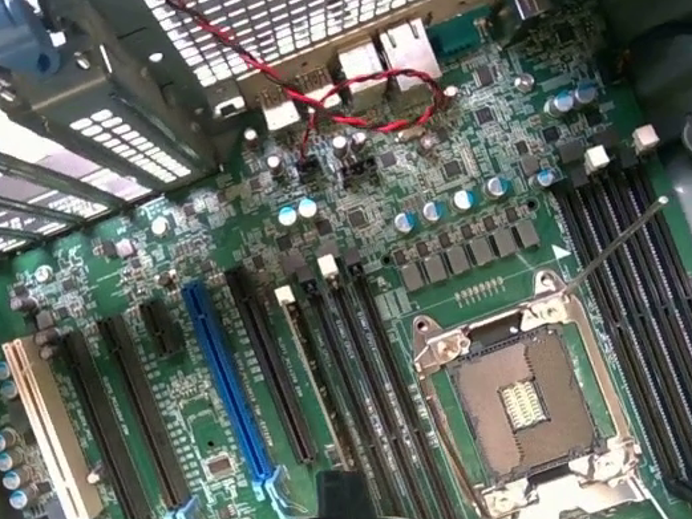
- What width must the gripper clear to close on the square processor socket located at x=517, y=386? Give it in cm.
- 4.9 cm.
- What's the range from the camera to the motherboard located at x=365, y=303? Give it in cm.
- 22.4 cm.
- the depth at the square processor socket located at x=517, y=386? Give it in cm.
- 22.6 cm.
